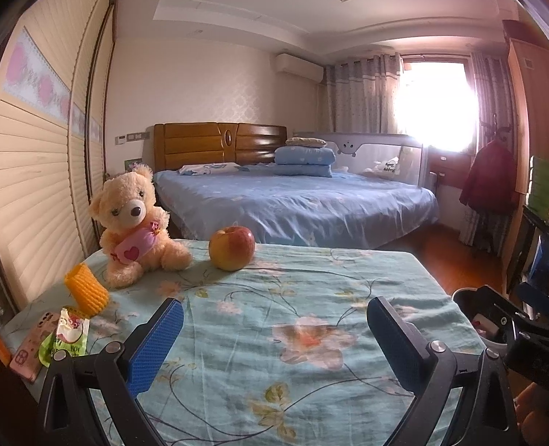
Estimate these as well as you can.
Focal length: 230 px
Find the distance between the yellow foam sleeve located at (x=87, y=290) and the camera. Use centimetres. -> Approx. 25.2cm.
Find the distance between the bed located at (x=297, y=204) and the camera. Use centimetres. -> Approx. 73.9cm.
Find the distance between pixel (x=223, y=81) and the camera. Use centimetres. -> Approx. 234.9cm.
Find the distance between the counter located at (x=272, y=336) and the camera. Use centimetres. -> Approx. 27.0cm.
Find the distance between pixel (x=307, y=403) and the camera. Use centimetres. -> Approx. 17.1cm.
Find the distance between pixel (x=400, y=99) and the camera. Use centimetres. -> Approx. 220.1cm.
